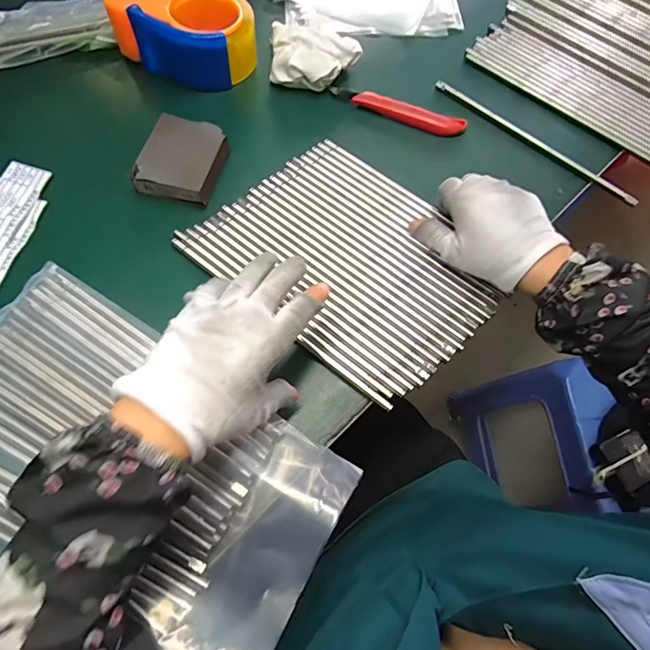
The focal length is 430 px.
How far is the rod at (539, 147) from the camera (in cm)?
45.2
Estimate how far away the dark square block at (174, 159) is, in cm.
41.0
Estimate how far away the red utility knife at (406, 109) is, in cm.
45.9
